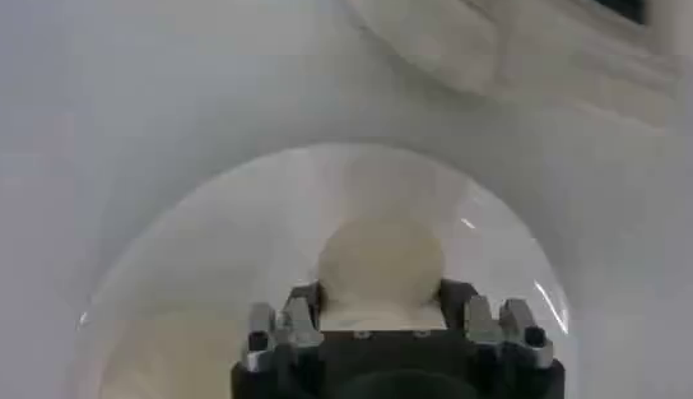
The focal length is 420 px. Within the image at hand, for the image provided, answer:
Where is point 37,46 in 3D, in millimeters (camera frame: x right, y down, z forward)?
(-171, -84, 232)

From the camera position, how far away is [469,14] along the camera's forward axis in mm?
190

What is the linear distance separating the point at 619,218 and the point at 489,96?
139 mm

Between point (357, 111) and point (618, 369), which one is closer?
point (357, 111)

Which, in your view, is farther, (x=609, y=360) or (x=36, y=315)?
(x=609, y=360)

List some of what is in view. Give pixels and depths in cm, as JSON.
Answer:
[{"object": "plate", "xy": [208, 259], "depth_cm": 23.8}]

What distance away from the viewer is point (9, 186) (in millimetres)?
230

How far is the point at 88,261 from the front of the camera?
23.7cm

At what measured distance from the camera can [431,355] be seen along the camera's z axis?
0.124 m

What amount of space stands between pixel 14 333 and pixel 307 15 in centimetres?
24.5

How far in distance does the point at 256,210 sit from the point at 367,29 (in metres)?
0.135

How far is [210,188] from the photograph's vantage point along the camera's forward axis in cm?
22.8

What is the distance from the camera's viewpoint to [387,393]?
107 millimetres

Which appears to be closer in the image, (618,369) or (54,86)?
(54,86)

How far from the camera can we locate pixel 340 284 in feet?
0.586

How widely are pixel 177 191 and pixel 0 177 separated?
91mm

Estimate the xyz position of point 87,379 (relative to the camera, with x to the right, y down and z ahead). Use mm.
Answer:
(-137, 95, 224)

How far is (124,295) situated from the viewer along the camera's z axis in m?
0.225
